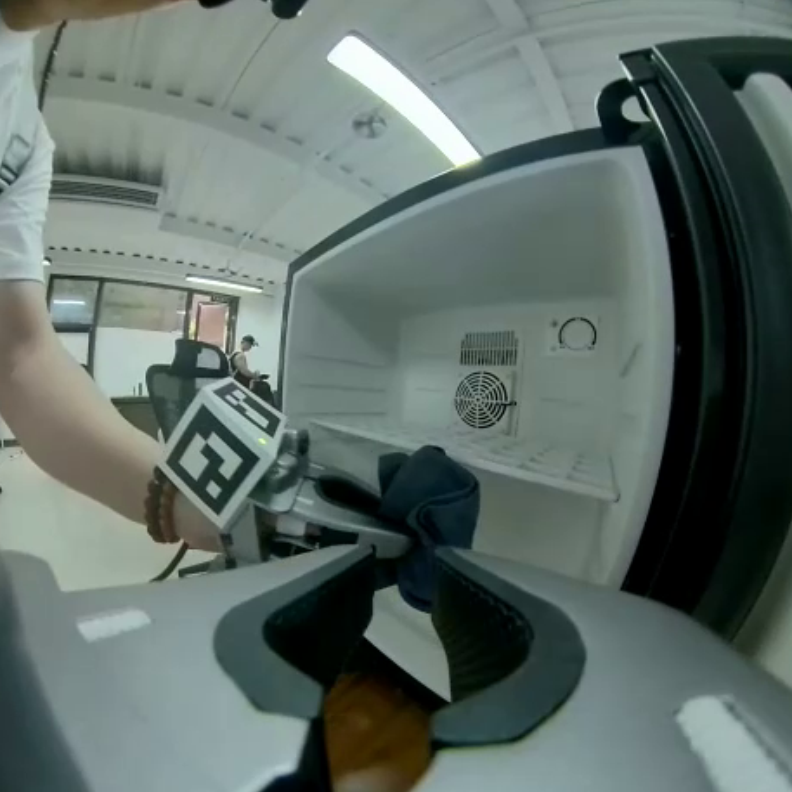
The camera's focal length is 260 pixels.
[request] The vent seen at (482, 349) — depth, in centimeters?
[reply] Around 36.5 cm.
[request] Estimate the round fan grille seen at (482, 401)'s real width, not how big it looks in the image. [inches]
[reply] Around 3.0 in.
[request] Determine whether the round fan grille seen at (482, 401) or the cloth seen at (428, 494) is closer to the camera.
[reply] The cloth.
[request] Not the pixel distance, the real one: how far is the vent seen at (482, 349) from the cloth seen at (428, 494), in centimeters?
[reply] Around 26.0 cm.
